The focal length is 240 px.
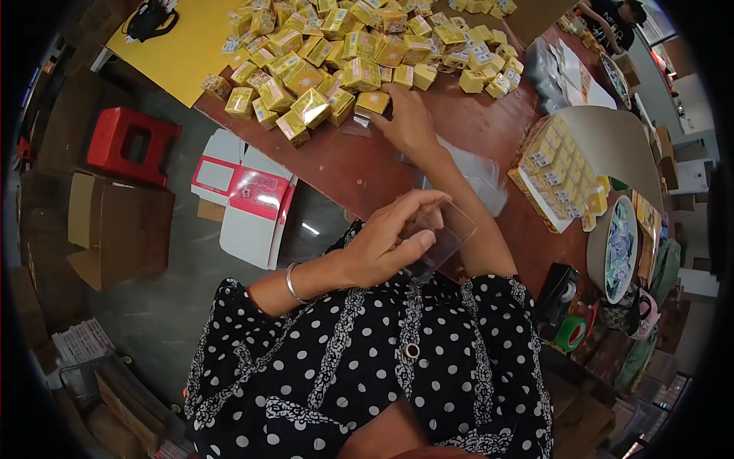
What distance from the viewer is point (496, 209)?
406 mm

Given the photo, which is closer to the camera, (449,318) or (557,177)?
(449,318)

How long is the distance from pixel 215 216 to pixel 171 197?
45.3cm

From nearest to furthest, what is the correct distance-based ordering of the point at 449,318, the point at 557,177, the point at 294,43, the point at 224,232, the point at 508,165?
the point at 449,318
the point at 294,43
the point at 557,177
the point at 508,165
the point at 224,232

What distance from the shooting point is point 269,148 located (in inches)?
15.37

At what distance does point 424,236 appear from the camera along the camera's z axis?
8.88 inches

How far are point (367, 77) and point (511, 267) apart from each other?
0.365 metres

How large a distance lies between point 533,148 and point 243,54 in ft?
2.070

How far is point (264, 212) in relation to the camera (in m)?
0.795

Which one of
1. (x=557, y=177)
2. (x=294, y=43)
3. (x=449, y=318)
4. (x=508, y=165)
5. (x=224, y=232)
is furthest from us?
(x=224, y=232)

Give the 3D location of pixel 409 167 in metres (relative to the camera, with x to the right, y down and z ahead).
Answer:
(0.081, -0.098, 0.425)

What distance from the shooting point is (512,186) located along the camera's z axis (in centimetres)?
42.9

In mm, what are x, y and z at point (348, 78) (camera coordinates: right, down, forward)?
(-27, -226, 325)

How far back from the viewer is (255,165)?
79.0 centimetres

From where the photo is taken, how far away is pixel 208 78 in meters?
0.330

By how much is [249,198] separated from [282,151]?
48.9 centimetres

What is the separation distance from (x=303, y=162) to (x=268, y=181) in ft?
1.548

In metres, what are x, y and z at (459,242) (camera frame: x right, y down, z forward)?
(0.140, 0.032, 0.334)

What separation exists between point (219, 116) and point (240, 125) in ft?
0.214

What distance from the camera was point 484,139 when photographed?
0.429 m

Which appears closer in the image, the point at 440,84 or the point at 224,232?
the point at 440,84

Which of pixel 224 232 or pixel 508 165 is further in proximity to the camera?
pixel 224 232

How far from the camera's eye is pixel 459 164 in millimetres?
391
